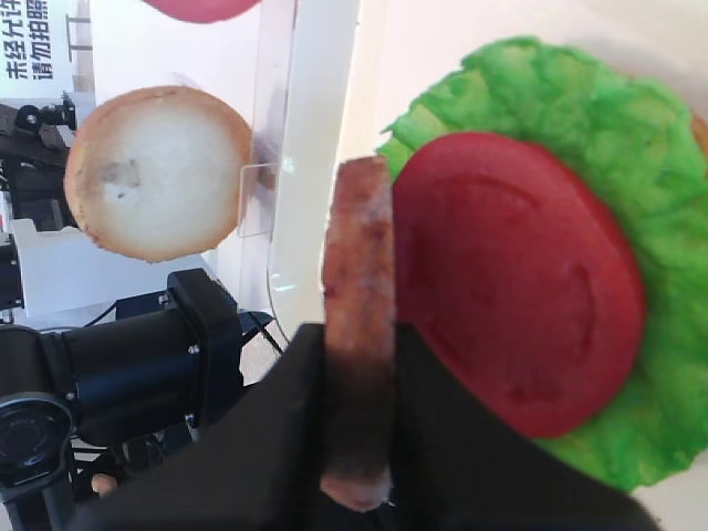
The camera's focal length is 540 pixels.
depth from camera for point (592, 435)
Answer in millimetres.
Approx. 136 mm
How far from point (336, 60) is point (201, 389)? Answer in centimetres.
Approx. 31.0 cm
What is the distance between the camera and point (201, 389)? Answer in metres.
Approx. 0.439 m
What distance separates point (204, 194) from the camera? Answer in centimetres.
Approx. 28.8 cm
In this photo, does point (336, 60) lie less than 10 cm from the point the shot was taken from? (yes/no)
No
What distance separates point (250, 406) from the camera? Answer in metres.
Approx. 0.083 m
